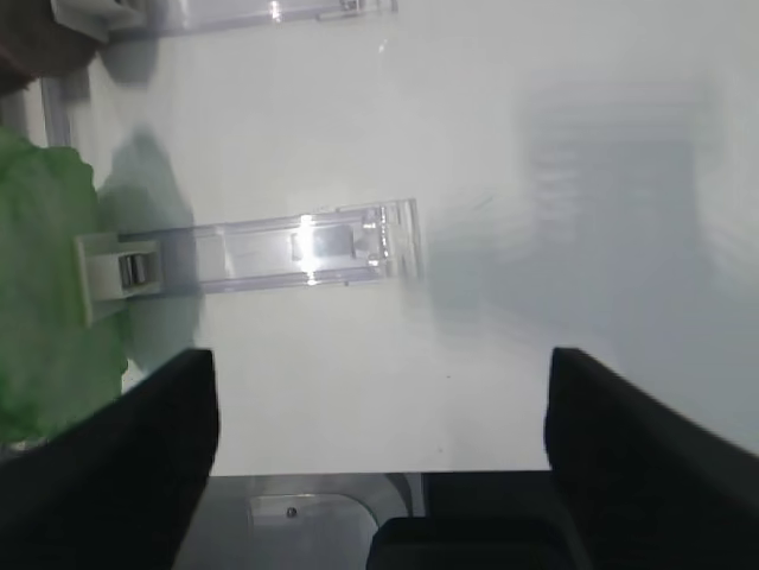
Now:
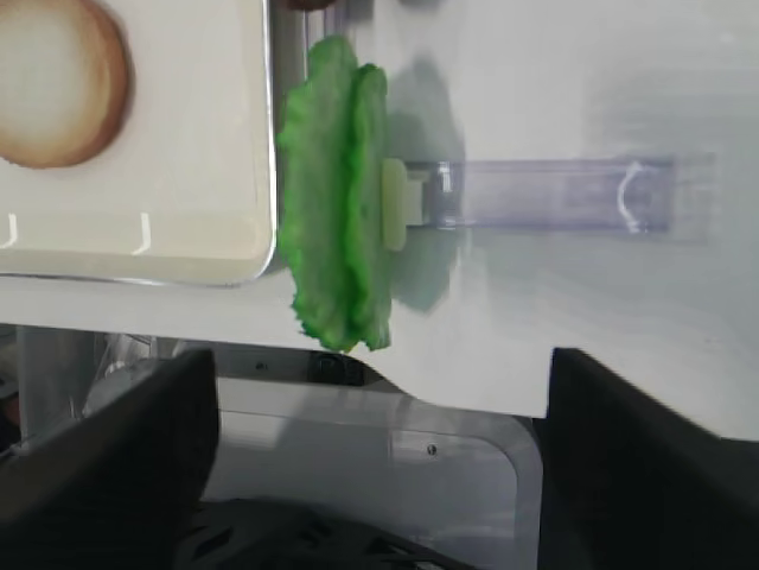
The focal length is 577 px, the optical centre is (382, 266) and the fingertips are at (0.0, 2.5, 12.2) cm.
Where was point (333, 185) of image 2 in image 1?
out of view
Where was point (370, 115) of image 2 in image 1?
[25, 199]
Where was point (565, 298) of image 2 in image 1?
[309, 352]
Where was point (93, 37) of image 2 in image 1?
out of view
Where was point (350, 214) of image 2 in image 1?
out of view
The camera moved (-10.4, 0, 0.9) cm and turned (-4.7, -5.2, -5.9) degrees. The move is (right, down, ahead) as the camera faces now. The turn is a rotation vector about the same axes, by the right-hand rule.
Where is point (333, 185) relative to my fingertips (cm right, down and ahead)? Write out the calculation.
Same point in image 1: out of view, so can't triangulate
Depth ≈ 19.1 cm
Right of the camera = (x - centre x) * depth / focal length = (333 - 382) * 19.1 / 577 = -1.6 cm
Down from the camera = (y - centre y) * depth / focal length = (185 - 266) * 19.1 / 577 = -2.7 cm
From the fingertips = (right, down, depth) - fingertips = (-1.6, -2.7, 19.1) - (0.0, 2.5, 12.2) = (-1.6, -5.2, 6.9) cm
Between the fingers? no
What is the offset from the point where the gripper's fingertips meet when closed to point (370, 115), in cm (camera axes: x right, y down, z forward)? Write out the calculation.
Same point in image 1: (25, 199)
Lens distortion: small
With the camera's turn undone = (25, 199) rotated by (4.7, 5.2, 5.9) degrees = (100, 122)
Parallax in x = 100 - 370 = -270 px
Pixels from centre = 100 - 382 = -282 px
Depth = (focal length * move right - pixels from centre * move ahead) / parallax = (577 * (-10.4) - (-282) * 0.9) / (-270) = (-6000.8 - (-253.8)) / (-270) = -5747 / (-270) = 21.3 cm
Right of the camera = (x - centre x) * depth / focal length = (370 - 382) * 21.3 / 577 = -0.4 cm
Down from the camera = (y - centre y) * depth / focal length = (115 - 266) * 21.3 / 577 = -5.6 cm
From the fingertips = (right, down, depth) - fingertips = (-0.4, -5.6, 21.3) - (0.0, 2.5, 12.2) = (-0.4, -8.1, 9.1) cm
Between the fingers? no
